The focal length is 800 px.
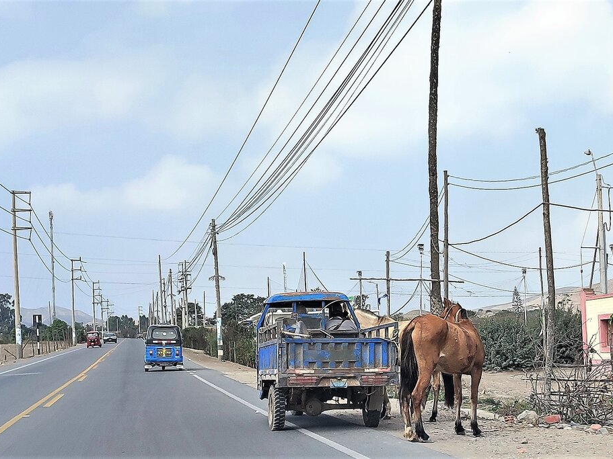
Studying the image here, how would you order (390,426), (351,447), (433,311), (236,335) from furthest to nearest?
1. (236,335)
2. (433,311)
3. (390,426)
4. (351,447)

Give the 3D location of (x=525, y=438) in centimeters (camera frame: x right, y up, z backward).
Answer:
(354, -338, -1291)

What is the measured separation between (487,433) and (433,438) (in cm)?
114

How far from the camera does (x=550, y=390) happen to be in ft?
51.2

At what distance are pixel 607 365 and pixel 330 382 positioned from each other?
5436 mm

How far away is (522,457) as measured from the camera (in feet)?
36.6

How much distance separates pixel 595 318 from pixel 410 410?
2176 centimetres

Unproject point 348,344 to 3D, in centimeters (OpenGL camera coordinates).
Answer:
(75, -204, -1416)

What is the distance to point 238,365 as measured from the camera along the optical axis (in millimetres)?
47653

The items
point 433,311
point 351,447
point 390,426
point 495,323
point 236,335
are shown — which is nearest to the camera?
point 351,447

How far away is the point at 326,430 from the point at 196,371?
85.5 feet

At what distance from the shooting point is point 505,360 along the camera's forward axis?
41812 mm

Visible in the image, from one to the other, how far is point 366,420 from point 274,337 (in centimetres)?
231

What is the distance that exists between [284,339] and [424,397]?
261cm

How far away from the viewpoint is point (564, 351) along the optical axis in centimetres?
3629

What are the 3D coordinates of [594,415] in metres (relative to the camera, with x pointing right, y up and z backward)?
(5.17, -3.35, -14.36)

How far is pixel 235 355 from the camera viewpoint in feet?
177

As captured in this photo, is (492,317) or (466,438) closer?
(466,438)

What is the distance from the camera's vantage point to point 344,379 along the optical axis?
14.0 metres

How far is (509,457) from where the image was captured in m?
11.1

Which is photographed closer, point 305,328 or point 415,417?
point 415,417

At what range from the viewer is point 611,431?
1335cm

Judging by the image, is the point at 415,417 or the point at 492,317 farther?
the point at 492,317
